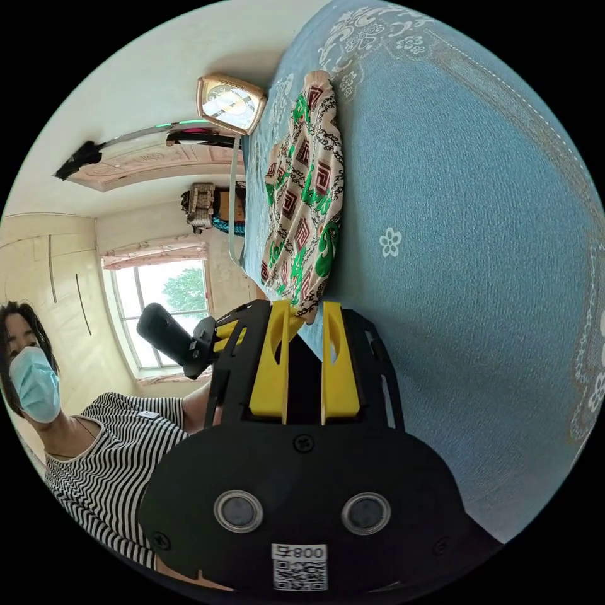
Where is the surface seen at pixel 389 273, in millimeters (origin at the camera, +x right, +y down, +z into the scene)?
(89, -36, 173)

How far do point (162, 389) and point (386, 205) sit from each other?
672.5 cm

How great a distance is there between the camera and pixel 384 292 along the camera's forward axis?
0.182 metres

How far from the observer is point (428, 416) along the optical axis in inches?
5.01

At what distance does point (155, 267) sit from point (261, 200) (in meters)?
4.485

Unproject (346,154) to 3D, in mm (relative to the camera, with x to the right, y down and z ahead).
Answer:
(63, -228, 200)

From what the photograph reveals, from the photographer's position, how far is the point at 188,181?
2.156 m

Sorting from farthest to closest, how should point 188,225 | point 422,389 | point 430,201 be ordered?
1. point 188,225
2. point 422,389
3. point 430,201

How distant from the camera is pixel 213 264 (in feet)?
12.820

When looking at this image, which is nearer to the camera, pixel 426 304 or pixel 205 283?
pixel 426 304

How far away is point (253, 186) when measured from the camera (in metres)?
0.937

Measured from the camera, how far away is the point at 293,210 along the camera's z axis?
373 mm

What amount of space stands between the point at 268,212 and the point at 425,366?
25.78 inches

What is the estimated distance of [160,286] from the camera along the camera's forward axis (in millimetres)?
3701

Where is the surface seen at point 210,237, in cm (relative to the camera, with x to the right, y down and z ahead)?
(-221.2, -162.9, 360.5)

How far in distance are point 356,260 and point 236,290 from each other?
458.1 centimetres

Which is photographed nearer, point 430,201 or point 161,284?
point 430,201

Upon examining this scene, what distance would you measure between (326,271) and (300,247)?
129 mm

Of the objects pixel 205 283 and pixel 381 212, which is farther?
pixel 205 283

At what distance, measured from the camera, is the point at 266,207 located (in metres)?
0.669

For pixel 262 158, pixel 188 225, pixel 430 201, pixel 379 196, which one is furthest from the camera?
pixel 188 225

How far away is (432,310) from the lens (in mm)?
131

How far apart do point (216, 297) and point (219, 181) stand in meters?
2.776
